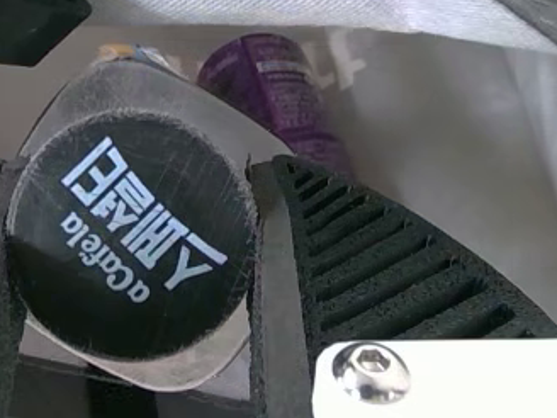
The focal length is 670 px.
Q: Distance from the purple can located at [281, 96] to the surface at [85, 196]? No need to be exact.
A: 8 in
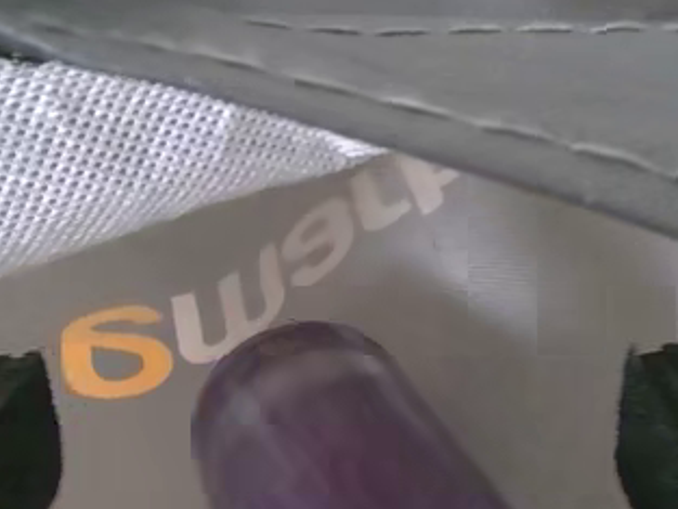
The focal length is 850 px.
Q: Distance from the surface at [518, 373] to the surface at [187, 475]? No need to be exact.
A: 4 in
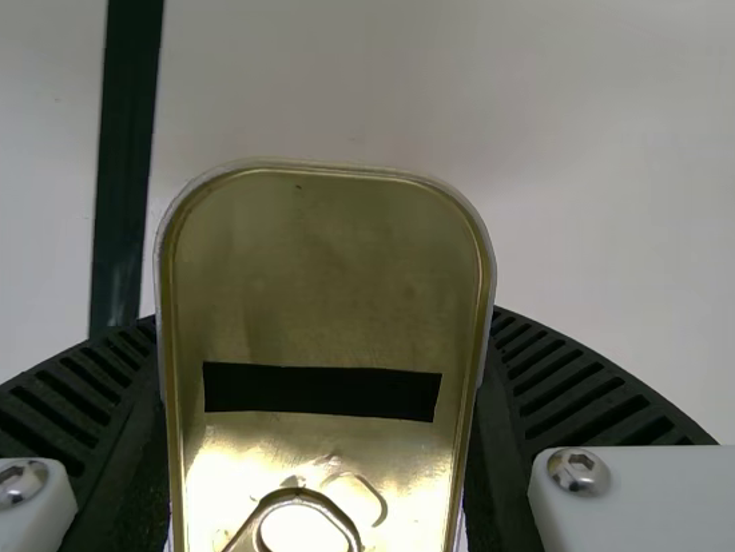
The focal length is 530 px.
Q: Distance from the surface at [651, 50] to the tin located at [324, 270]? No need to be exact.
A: 7 in
